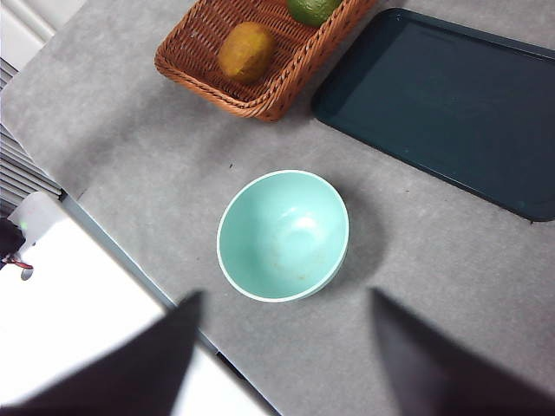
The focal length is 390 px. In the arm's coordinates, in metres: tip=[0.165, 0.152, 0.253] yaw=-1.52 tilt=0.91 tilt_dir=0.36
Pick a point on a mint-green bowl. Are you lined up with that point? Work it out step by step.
Mint-green bowl: at (284, 227)
Where the gripper would land, going straight down: (386, 371)
Error right in the picture ≈ -0.084 m
Error up in the picture ≈ 0.133 m
Picture right, in the arm's axes = (cos(yaw), sin(yaw)) = (cos(-1.52), sin(-1.52)) = (0.051, -0.999)
Picture up, in the arm's axes = (-sin(yaw), cos(yaw)) = (0.999, 0.051)
Move = error right · picture right + error up · picture up = -0.084 · (0.051, -0.999) + 0.133 · (0.999, 0.051) = (0.129, 0.091) m
New position = tip + move = (0.165, 0.152) + (0.129, 0.091) = (0.294, 0.243) m
Length of the move = √(0.129² + 0.091²) = 0.158 m
Lined up (within 0.02 m)? 0.158 ≥ 0.02, so no
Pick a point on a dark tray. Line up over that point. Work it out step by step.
Dark tray: at (452, 99)
Where the gripper would land, going straight down: (386, 371)
Error right in the picture ≈ 0.093 m
Error up in the picture ≈ 0.247 m
Picture right, in the arm's axes = (cos(yaw), sin(yaw)) = (cos(-1.52), sin(-1.52)) = (0.051, -0.999)
Picture up, in the arm's axes = (-sin(yaw), cos(yaw)) = (0.999, 0.051)
Move = error right · picture right + error up · picture up = 0.093 · (0.051, -0.999) + 0.247 · (0.999, 0.051) = (0.251, -0.080) m
New position = tip + move = (0.165, 0.152) + (0.251, -0.080) = (0.416, 0.072) m
Length of the move = √(0.251² + (-0.080)²) = 0.263 m
Lined up before moving (within 0.02 m)? 0.263 ≥ 0.02, so no
